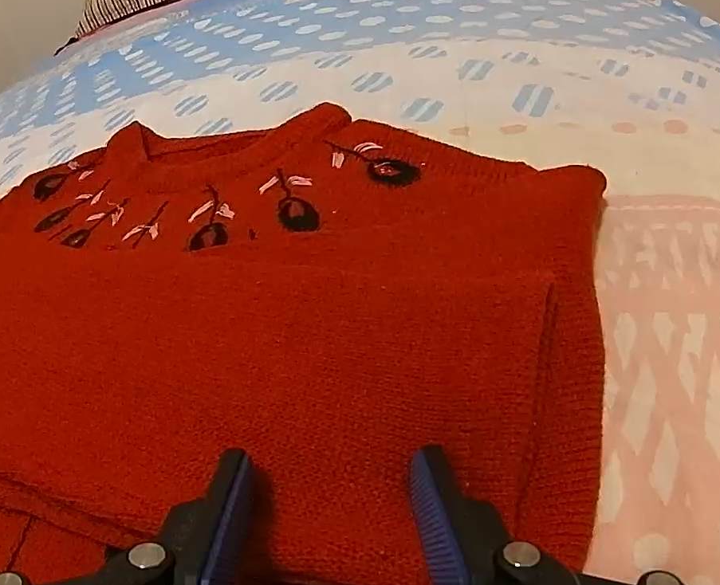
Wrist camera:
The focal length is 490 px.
Estimate how far pixel (386, 120) lies from the red knitted sweater at (245, 345) in the physical scene. A rough figure will do. Write numbers in words. Eighteen centimetres
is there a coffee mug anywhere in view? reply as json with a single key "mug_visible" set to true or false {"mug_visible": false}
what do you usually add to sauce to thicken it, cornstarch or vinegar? cornstarch
is pixel (421, 139) behind the red knitted sweater at (245, 345) depth-wise
Answer yes or no. Yes
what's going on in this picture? a red knit sweater with dark and pink embroidery around the neck lies partly folded on a patterned bedspread, with two gripper fingers at the bottom edge.
